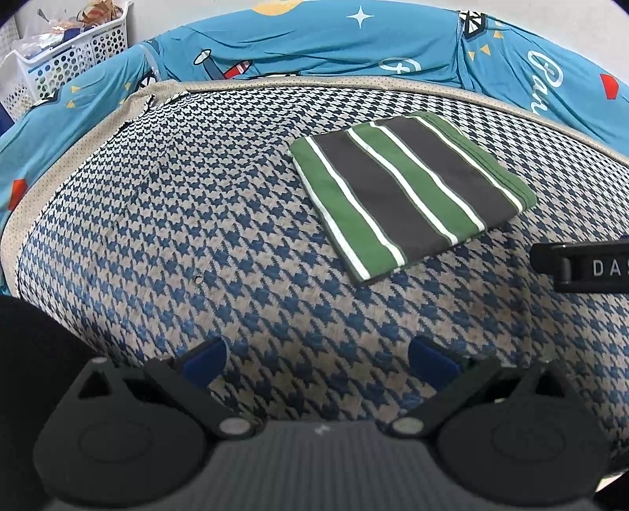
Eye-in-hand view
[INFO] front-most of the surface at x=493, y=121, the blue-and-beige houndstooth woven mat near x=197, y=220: The blue-and-beige houndstooth woven mat near x=197, y=220.
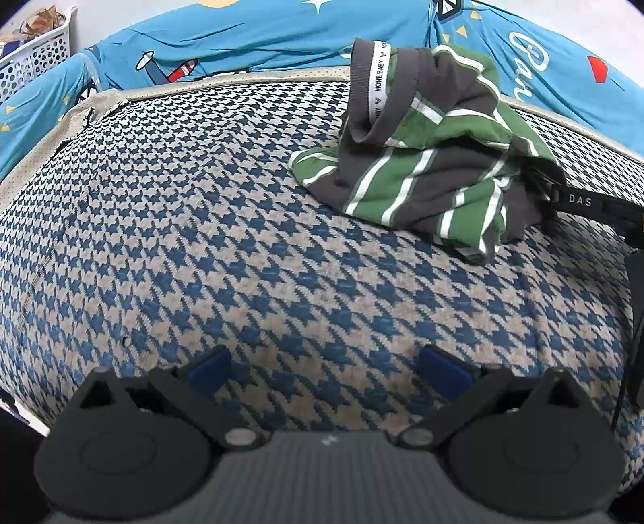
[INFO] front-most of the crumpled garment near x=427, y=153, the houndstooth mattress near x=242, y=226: The crumpled garment.
